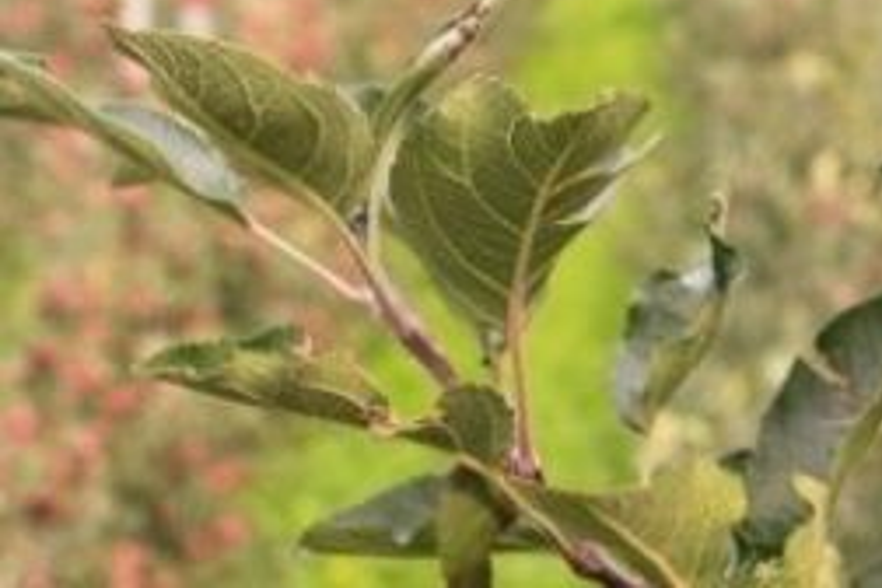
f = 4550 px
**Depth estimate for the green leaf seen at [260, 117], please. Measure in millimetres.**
Looks like 808 millimetres.

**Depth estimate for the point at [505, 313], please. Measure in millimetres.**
Looks like 844 millimetres.

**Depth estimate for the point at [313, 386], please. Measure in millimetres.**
Looks like 802 millimetres.

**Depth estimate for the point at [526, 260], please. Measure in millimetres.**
Looks like 832 millimetres.

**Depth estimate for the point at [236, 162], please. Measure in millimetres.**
Looks like 826 millimetres.

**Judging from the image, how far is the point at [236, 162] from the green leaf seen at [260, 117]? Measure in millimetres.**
That's roughly 22 millimetres.

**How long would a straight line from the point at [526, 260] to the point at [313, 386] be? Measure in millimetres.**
About 50 millimetres apart.

